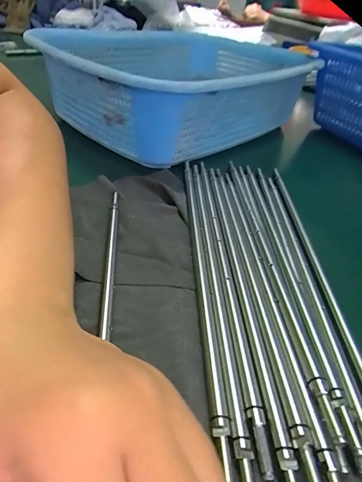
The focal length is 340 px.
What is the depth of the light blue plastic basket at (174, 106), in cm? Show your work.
Edges: (41, 55), (322, 62)
Actual size ≈ 34.9 cm
Apparent size = √((322 − 41)² + (62 − 55)²) = 281 px
Depth = focal length × actual size / apparent size = 340 × 34.9 / 281 = 42.2 cm
